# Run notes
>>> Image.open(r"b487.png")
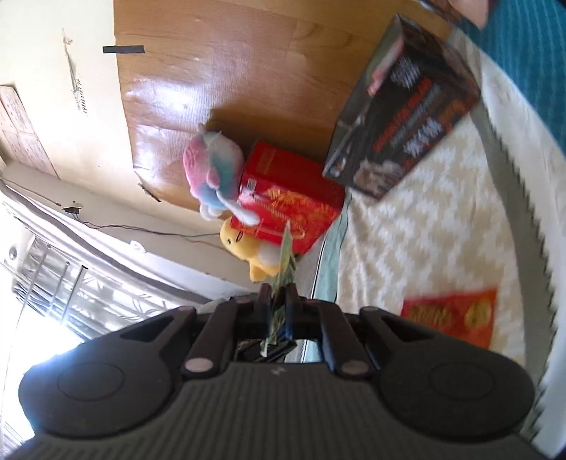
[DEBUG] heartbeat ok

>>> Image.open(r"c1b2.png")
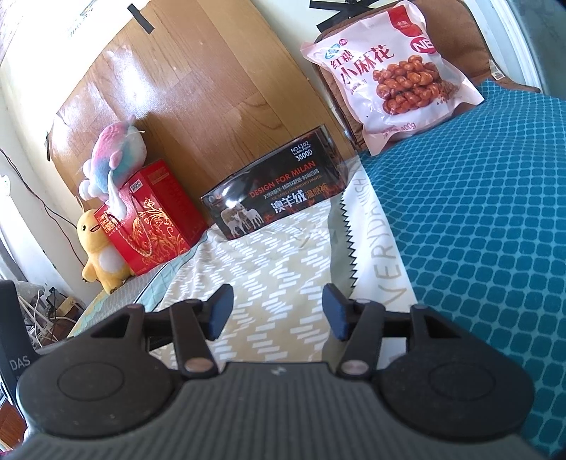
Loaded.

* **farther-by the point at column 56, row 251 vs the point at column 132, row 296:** 22.4 centimetres.
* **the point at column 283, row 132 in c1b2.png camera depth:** 48.5 centimetres.
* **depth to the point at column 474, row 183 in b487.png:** 14.8 centimetres.
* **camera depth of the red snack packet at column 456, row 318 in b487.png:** 12.6 centimetres.
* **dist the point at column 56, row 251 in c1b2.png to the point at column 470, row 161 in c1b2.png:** 103.3 centimetres.
